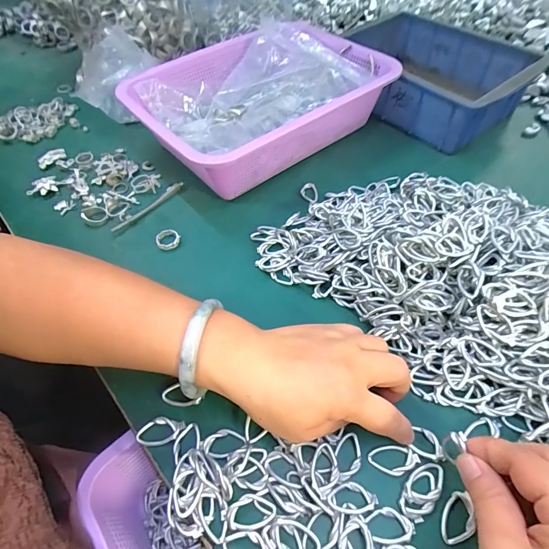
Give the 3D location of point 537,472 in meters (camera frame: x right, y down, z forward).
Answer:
(0.131, 0.099, 0.177)

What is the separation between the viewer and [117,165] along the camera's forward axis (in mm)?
459

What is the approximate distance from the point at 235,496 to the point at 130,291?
6.06 inches

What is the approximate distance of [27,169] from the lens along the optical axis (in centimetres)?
46.5

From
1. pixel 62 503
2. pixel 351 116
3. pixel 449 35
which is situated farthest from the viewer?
pixel 449 35

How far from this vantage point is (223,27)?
0.548m

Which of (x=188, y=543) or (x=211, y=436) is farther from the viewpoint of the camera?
(x=188, y=543)

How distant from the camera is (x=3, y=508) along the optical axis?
16.9cm

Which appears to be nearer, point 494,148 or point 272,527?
point 272,527

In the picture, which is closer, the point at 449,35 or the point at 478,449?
the point at 478,449

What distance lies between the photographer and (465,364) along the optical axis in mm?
269

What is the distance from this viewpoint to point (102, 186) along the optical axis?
436 mm

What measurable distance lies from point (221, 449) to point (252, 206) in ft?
0.853

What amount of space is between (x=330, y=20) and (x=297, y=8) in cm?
11.8

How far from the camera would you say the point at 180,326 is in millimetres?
230

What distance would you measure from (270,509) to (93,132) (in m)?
0.531

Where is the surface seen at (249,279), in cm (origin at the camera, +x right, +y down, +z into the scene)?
(-2.5, 0.5, 35.3)

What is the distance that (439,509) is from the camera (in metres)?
0.231

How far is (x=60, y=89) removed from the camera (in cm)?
57.3

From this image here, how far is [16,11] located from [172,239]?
2.387 feet

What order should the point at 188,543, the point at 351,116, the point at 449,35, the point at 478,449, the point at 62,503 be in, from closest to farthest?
the point at 478,449
the point at 62,503
the point at 188,543
the point at 351,116
the point at 449,35

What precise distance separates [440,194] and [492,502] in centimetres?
26.9

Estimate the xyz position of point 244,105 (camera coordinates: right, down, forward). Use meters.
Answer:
(-0.040, -0.223, 0.467)
